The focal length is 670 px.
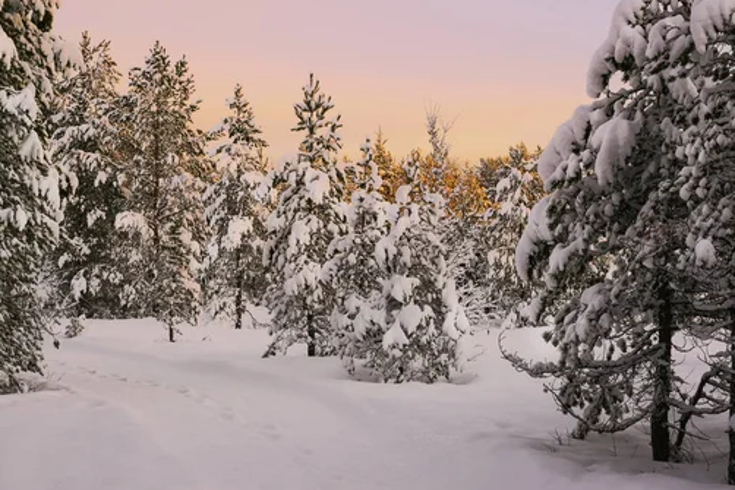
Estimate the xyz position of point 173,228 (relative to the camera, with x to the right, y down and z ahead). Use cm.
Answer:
(-775, -64, 2654)

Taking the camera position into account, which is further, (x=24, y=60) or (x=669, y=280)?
(x=24, y=60)

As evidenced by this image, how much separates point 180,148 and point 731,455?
22.7 meters

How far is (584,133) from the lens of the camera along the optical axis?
721 centimetres

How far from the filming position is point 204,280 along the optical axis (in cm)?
3075

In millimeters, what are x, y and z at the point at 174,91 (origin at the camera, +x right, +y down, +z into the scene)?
(-7310, -5834, 25215)

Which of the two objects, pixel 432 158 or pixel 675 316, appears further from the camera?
pixel 432 158

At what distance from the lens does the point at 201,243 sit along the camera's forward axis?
28.2 metres

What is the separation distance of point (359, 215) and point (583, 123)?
782cm

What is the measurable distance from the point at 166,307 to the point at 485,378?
13.0 metres

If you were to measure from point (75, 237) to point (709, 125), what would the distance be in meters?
27.4

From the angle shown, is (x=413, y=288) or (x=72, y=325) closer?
(x=413, y=288)

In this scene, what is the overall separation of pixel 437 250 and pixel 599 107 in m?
6.69

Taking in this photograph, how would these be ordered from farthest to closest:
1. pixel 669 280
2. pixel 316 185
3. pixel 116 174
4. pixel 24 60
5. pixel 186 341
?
pixel 116 174 → pixel 186 341 → pixel 316 185 → pixel 24 60 → pixel 669 280

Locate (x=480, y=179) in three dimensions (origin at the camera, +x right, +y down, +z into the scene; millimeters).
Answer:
(10638, -6186, 62986)

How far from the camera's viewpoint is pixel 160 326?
25.0 m

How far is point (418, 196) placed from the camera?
14733 millimetres

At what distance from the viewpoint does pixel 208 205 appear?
2634 cm

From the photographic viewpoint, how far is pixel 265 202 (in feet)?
82.4

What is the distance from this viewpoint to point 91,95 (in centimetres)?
3215

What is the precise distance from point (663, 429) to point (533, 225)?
262cm

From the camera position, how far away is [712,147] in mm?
6024

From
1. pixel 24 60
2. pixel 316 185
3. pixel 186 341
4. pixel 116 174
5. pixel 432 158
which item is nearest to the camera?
pixel 24 60
